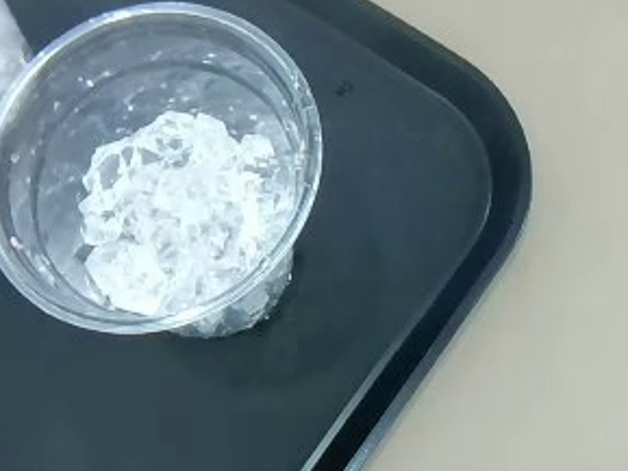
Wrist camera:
point 487,20 z-depth ... 329 millimeters
real distance the shorter cup at 153,176 to point 472,207 ... 128 millimeters
nearest pick (point 5,376, the shorter cup at 153,176) ... The shorter cup at 153,176
farther of point 35,107 and point 335,250 ... Point 335,250
3D dist point 35,107 to point 453,222 ... 164 millimeters
camera-to-point 472,207 distance ... 302 millimeters
